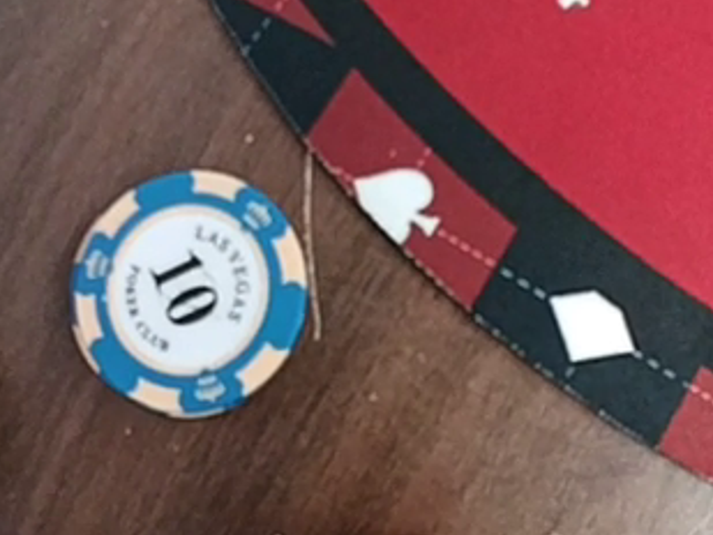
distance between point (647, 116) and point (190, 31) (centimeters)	9
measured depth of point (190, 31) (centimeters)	15
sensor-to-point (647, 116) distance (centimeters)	14
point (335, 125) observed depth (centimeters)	14
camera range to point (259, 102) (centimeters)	15
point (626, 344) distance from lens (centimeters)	13
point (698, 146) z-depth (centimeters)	14
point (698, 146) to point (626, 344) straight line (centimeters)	4
